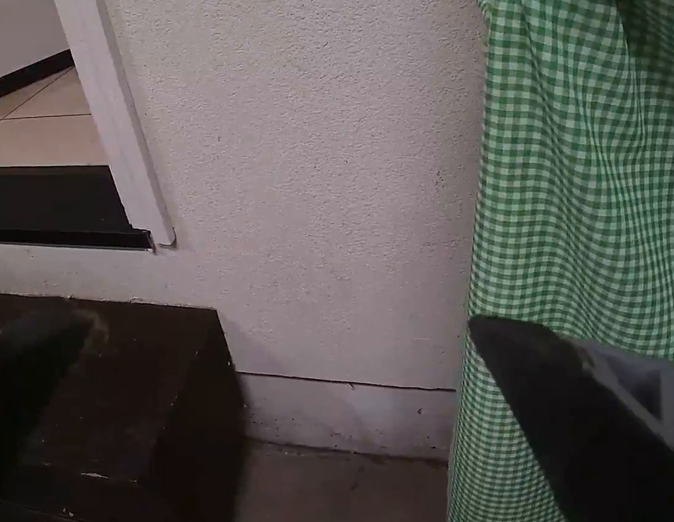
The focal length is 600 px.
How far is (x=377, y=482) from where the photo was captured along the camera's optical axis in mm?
1020

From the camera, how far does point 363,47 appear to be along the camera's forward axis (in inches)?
22.70

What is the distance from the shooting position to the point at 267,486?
1.033m

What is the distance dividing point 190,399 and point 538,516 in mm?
492

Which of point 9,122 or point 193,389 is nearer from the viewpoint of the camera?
point 193,389

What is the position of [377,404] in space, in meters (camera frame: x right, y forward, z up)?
(0.066, 0.959, -0.225)

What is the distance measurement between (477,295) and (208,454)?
63.8 cm

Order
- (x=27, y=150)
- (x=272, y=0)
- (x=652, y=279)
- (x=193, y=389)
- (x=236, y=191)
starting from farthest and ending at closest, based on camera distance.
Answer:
(x=27, y=150)
(x=193, y=389)
(x=236, y=191)
(x=272, y=0)
(x=652, y=279)

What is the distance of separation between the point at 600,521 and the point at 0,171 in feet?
3.468

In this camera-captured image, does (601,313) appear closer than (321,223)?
Yes

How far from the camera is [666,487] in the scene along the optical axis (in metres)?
0.076

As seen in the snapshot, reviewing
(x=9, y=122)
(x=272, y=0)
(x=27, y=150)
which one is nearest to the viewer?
(x=272, y=0)

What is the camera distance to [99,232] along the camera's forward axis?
2.598 ft

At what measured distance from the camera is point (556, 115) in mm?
249

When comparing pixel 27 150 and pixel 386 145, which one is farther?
pixel 27 150

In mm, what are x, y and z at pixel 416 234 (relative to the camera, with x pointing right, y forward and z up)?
(97, 716, 29)

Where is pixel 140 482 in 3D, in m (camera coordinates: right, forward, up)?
(-0.214, 0.662, -0.251)

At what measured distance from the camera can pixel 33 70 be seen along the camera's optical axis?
1297mm

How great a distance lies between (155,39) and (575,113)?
0.497 m

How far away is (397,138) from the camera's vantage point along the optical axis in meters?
0.635

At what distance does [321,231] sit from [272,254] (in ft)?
0.260

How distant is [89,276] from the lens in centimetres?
86.7

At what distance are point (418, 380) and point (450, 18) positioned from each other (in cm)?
52.8
